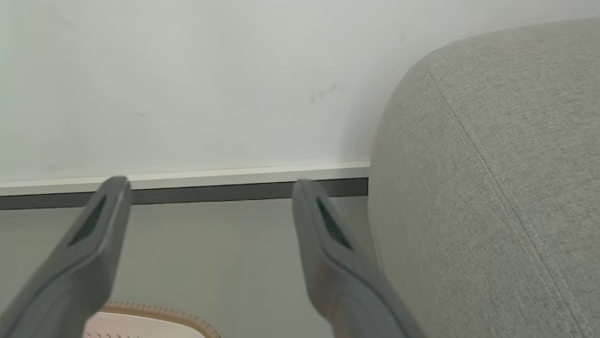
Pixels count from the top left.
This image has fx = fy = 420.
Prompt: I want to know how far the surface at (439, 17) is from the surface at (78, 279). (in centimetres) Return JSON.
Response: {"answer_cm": 59.2}

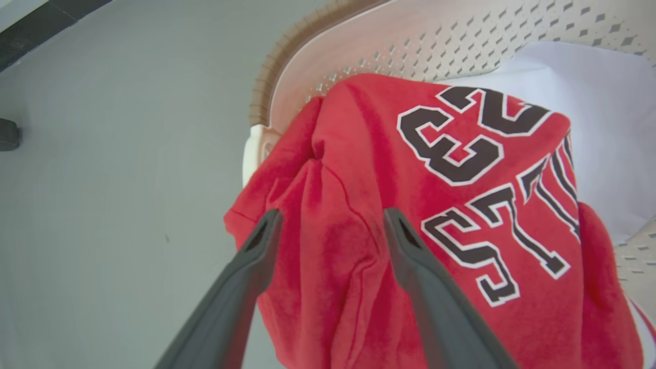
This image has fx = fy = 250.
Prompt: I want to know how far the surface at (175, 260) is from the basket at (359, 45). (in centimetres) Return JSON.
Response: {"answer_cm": 34.2}

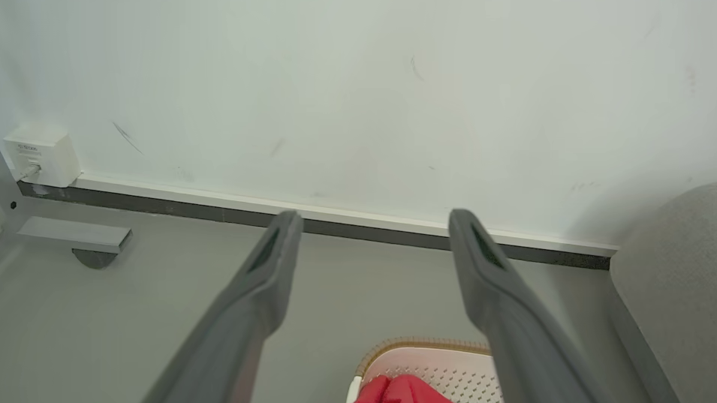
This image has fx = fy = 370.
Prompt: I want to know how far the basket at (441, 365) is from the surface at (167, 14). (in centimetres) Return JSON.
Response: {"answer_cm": 63.1}

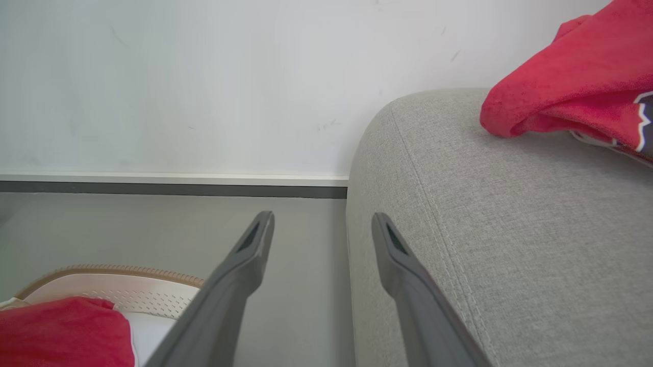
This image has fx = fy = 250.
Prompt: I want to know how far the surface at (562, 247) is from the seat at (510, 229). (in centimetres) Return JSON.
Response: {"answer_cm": 2.8}

